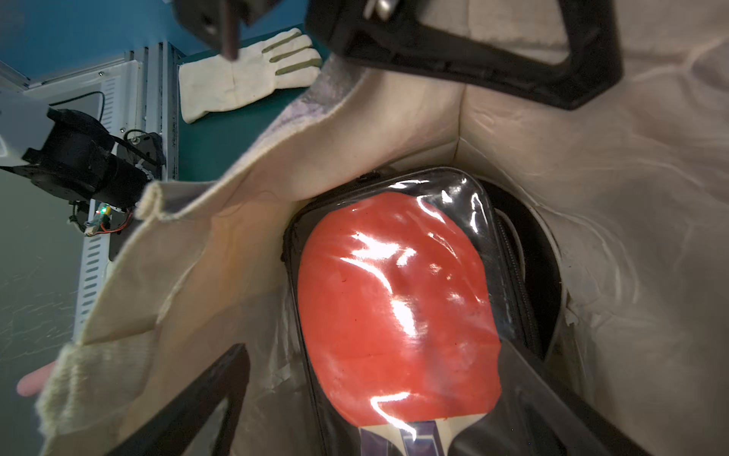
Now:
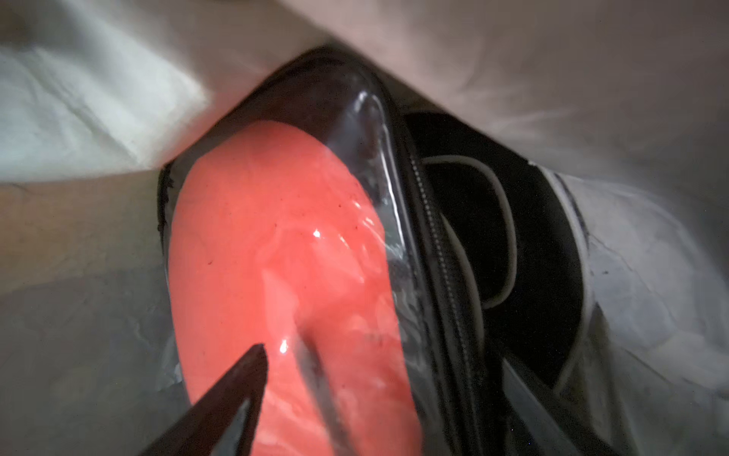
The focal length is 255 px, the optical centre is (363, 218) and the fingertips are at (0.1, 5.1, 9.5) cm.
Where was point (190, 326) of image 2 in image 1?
[318, 329]
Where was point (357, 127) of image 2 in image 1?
[458, 195]
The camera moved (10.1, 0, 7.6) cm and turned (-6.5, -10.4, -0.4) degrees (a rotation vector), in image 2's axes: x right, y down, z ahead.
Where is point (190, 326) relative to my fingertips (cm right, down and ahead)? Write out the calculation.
Same point in image 1: (318, 329)
Lens distortion: small
Corrected for the turn = (318, 329) rotated by (6.5, 10.4, 0.4) degrees = (365, 295)
Shift in x = 365 - 190 = 175 px
Pixels from centre = 365 - 363 = 2 px
Depth = (focal length × move right - pixels from centre × move ahead) / shift = (255 × 10.1 - 2 × 7.6) / 175 = (2575.5 - 15.2) / 175 = 2560.3 / 175 = 14.6 cm
Right of the camera ≈ -10.0 cm
Down from the camera ≈ 5.8 cm
From the fingertips = (right, down, depth) - fingertips = (-10.0, 5.8, 14.6) - (0.1, 5.1, 9.5) = (-10.1, 0.7, 5.1) cm
Between the fingers? no
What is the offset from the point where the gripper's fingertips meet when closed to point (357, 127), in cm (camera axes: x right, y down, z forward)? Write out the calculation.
Same point in image 1: (458, 195)
Lens distortion: small
Corrected for the turn = (458, 195) rotated by (6.5, 10.4, 0.4) degrees = (518, 163)
Shift in x = 518 - 357 = 161 px
Pixels from centre = 518 - 363 = 155 px
Depth = (focal length × move right - pixels from centre × move ahead) / shift = (255 × 10.1 - 155 × 7.6) / 161 = (2575.5 - 1178) / 161 = 1397.5 / 161 = 8.7 cm
Right of the camera ≈ -0.2 cm
Down from the camera ≈ -2.9 cm
From the fingertips = (right, down, depth) - fingertips = (-0.2, -2.9, 8.7) - (0.1, 5.1, 9.5) = (-0.3, -8.0, -0.8) cm
Between the fingers? no
